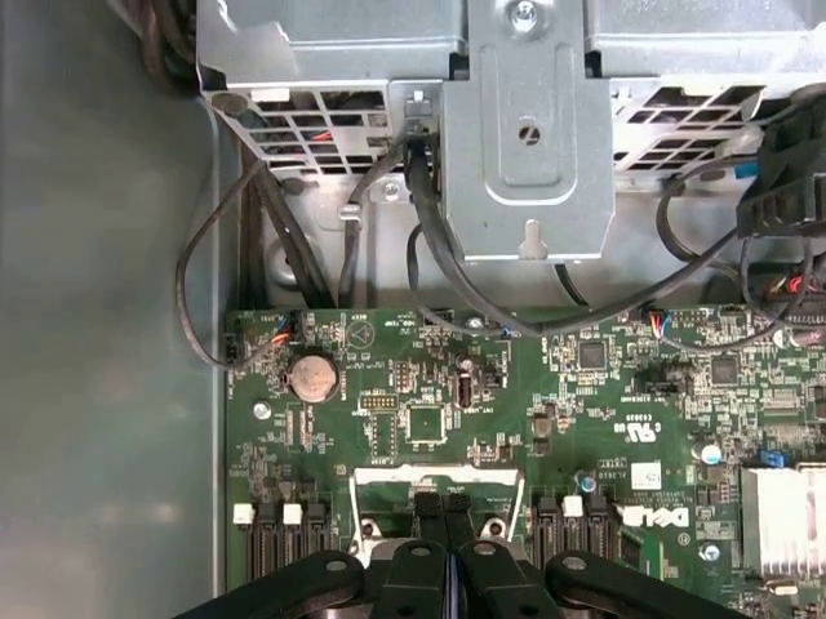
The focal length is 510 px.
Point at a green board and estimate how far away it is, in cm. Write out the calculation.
Location: (600, 402)
Endpoints: (227, 441), (739, 468)
Size in pixels = √((739 − 227)² + (468 − 441)²) = 513 px
Physical size ≈ 22.6 cm
Distance from the camera = focal length × physical size ÷ size in pixels = 510 × 22.6 ÷ 513 = 22.5 cm
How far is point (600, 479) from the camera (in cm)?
22.3
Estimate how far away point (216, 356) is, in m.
0.219
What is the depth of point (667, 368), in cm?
22.4
